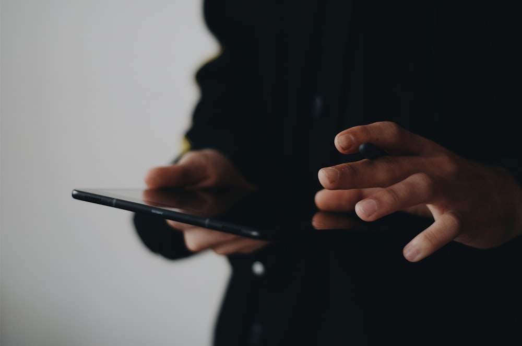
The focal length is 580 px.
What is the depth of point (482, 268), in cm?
52.2
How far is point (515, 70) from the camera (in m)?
0.522
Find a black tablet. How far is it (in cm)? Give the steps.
Location: (247, 212)
Opposite edges: (72, 194), (427, 225)
Apparent size = √((427 − 72)² + (225 − 194)²) = 356 px
Actual size ≈ 24.0 cm
Depth = focal length × actual size ÷ apparent size = 580 × 24.0 ÷ 356 = 39.1 cm
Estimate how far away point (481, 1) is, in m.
0.530
